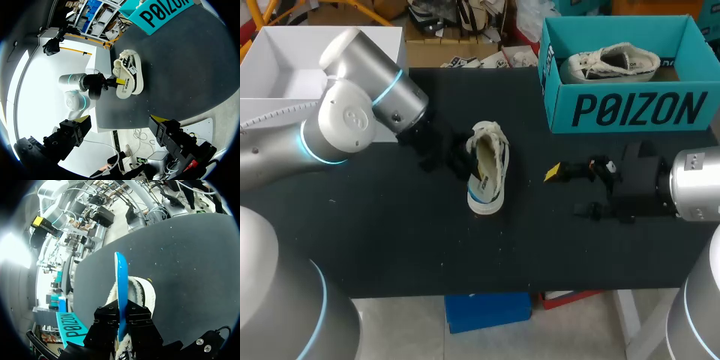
I'd like the distance from the camera to the blue insole near <120, 281>. (in cm) Roughly is fine. Digits only.
8
How far back from the lens is pixel <164, 255> (cm)? Roughly is fine. Digits only.
15
does pixel <135, 239> sit further than 10 centimetres away from the lens
yes
What's the camera depth reading for pixel <170, 243> (cm)? Roughly is fine. Digits only.
14
how far away is pixel <80, 244> from the camera in this shot
(in cm) Roughly is fine. Digits only.
263
Camera-to-pixel <115, 207> range (cm)? Roughly is fine. Digits only.
201
How far from the camera would you say pixel <174, 266> is (cm)? Roughly is fine. Digits only.
13
what's the real distance pixel <80, 244> to the blue insole near <120, 281>
(in cm) Roughly is fine. Digits only.
322
